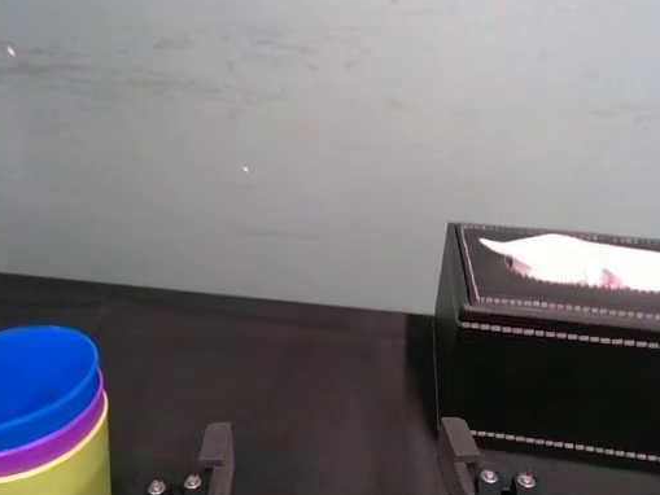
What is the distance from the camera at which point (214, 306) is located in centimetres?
43.5

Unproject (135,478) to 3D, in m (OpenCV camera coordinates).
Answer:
(-0.107, 0.127, 0.268)

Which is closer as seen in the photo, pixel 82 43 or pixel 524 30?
pixel 524 30

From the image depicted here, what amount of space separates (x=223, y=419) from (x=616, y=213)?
21.63 inches

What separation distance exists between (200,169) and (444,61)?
336 millimetres

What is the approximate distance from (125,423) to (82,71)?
0.529 meters

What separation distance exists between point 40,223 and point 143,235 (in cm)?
17.0

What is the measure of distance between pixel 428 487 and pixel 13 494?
7.91 inches

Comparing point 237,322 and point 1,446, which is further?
point 237,322

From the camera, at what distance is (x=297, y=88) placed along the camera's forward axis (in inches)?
24.87

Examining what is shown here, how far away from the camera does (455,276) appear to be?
0.309m

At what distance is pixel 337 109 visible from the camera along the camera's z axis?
0.634 meters

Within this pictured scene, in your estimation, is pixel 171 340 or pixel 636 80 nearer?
pixel 171 340

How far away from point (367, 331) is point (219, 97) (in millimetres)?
388

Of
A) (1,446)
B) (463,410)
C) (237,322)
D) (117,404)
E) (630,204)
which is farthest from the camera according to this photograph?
(630,204)

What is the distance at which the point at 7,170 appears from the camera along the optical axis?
732 mm

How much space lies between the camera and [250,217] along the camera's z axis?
0.706 m

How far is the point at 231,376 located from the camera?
1.158 ft

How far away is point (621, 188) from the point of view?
2.059ft

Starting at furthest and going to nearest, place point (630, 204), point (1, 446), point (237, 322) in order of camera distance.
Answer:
point (630, 204) → point (237, 322) → point (1, 446)

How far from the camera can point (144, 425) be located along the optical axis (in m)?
0.305

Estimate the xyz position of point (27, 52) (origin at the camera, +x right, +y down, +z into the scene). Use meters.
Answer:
(-0.398, -0.257, 0.659)

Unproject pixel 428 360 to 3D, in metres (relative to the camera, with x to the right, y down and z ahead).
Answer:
(0.073, 0.085, 0.380)
